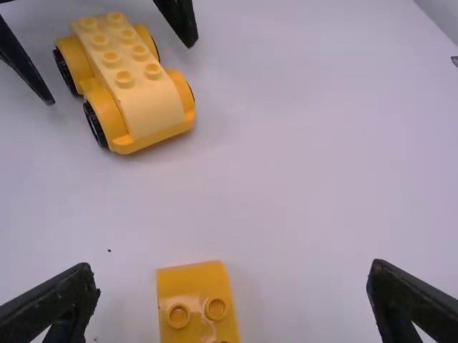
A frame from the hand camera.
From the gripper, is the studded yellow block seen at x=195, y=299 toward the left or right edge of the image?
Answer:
Left.
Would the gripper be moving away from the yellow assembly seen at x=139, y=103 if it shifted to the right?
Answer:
Yep.
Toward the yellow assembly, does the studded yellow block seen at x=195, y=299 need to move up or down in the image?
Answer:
Up.
